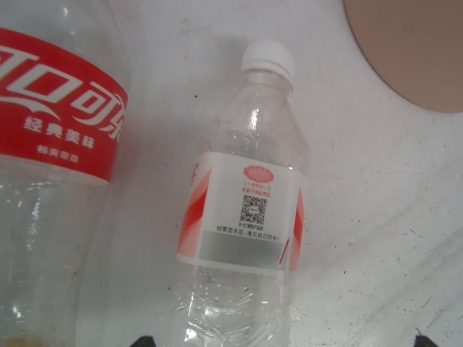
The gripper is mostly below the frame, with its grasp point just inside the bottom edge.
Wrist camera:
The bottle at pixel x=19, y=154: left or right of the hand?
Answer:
Left, no doubt.
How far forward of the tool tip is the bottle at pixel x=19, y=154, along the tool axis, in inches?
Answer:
1.4 inches along the approach axis.
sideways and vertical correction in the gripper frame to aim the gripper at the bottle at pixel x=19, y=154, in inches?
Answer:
It's 3.8 inches to the left and 2.2 inches up in the gripper's frame.
